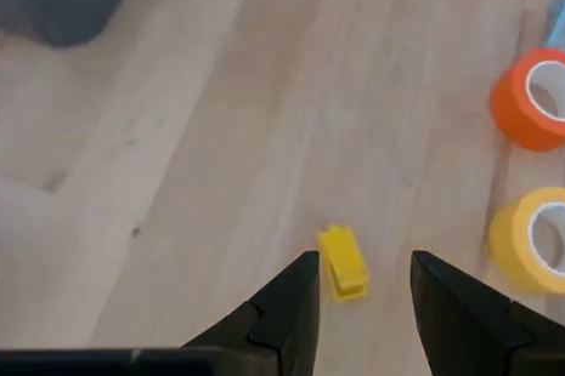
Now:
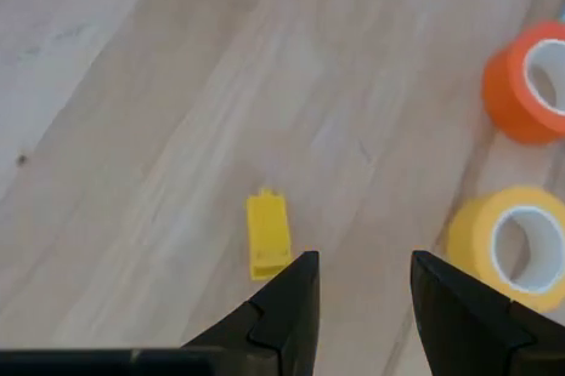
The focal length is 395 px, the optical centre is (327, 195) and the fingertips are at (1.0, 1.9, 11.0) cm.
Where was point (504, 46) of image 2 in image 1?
[504, 74]
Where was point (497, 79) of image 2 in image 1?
[504, 101]
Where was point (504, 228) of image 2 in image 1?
[537, 224]
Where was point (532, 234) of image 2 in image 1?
[562, 226]
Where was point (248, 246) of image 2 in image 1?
[329, 273]
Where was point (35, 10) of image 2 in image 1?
[126, 110]
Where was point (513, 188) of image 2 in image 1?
[537, 189]
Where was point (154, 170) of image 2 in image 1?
[239, 224]
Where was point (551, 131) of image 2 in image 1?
[559, 136]
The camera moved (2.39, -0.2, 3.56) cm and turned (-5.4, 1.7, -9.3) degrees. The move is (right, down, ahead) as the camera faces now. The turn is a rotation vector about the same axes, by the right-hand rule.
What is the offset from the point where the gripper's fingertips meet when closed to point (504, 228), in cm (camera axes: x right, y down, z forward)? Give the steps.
Match in image 1: (537, 224)
Lens distortion: small
Corrected for the turn = (537, 224) rotated by (5.4, -1.7, 9.3) degrees = (517, 219)
Shift in x = 517 − 504 = 13 px
Pixels from centre = 517 − 327 = 190 px
Depth = (focal length × move right − pixels from centre × move ahead) ÷ shift = (395 × 2.39 − 190 × 3.56) ÷ 13 = (944.05 − 676.4) ÷ 13 = 267.65 ÷ 13 = 20.6 cm
Right of the camera = (x − centre x) × depth ÷ focal length = (504 − 327) × 20.6 ÷ 395 = 9.2 cm
Down from the camera = (y − centre y) × depth ÷ focal length = (228 − 195) × 20.6 ÷ 395 = 1.7 cm
Offset = (right, down, depth) − fingertips = (9.2, 1.7, 20.6) − (1.0, 1.9, 11.0) = (8.2, -0.2, 9.6) cm
If I closed now, would that point be between the fingertips? no
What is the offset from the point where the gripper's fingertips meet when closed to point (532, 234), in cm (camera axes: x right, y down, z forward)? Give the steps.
Match in image 1: (562, 226)
Lens distortion: small, but the parallax is too slight for a reliable depth
Depth by eye ≈ 20.8 cm
Right of the camera = (x − centre x) × depth ÷ focal length = (532 − 327) × 20.8 ÷ 395 = 10.8 cm
Down from the camera = (y − centre y) × depth ÷ focal length = (234 − 195) × 20.8 ÷ 395 = 2.1 cm
Offset = (right, down, depth) − fingertips = (10.8, 2.1, 20.8) − (1.0, 1.9, 11.0) = (9.8, 0.2, 9.8) cm
If I closed now, would that point be between the fingertips? no
